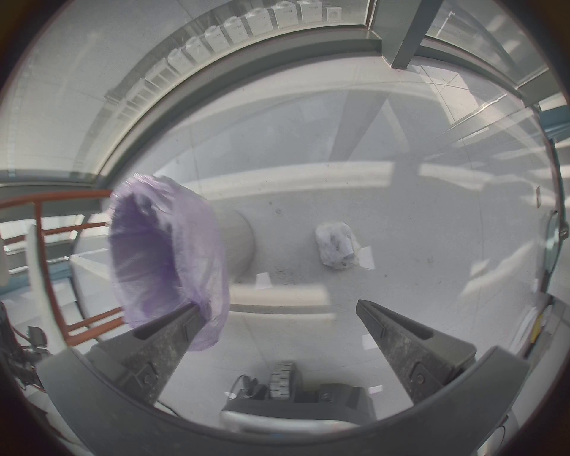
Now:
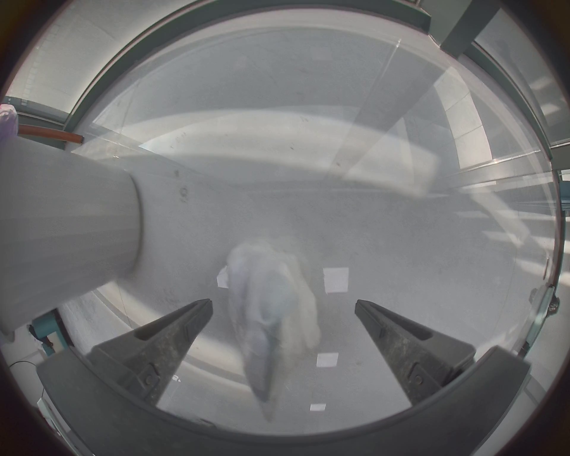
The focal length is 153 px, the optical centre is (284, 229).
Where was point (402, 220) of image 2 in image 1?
[369, 180]
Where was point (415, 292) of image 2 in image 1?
[386, 207]
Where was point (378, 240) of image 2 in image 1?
[362, 190]
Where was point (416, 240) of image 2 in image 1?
[378, 186]
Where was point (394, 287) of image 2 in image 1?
[375, 206]
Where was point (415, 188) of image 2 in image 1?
[371, 167]
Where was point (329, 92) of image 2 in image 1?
[329, 137]
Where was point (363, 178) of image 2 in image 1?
[350, 169]
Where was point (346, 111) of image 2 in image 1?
[337, 144]
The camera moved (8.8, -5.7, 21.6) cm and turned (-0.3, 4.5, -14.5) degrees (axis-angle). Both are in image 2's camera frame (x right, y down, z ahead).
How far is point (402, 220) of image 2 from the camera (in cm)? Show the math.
Match in image 1: (369, 180)
Lens distortion: too large to triangulate
Estimated depth ~ 11.4 cm
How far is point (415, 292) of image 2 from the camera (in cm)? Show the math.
Match in image 1: (386, 207)
Lens distortion: too large to triangulate
Estimated depth ~ 11.6 cm
